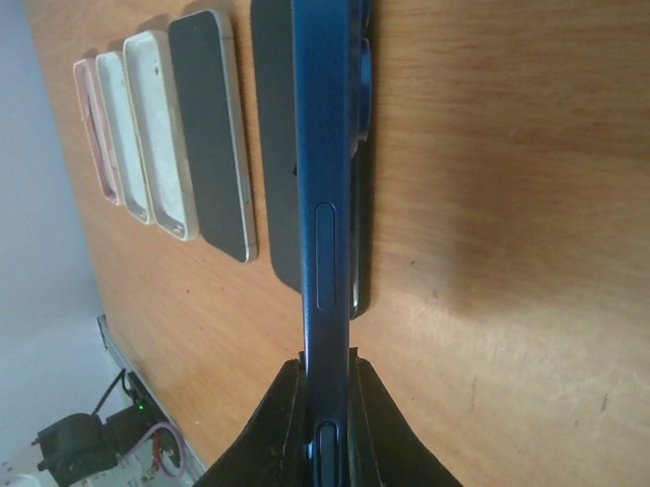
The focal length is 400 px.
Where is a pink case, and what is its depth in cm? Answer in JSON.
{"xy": [91, 101], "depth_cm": 44.3}
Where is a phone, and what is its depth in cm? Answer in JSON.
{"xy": [201, 41], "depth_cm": 22.0}
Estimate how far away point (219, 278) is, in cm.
31.3
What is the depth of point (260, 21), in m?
0.18
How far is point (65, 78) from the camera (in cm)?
52.4
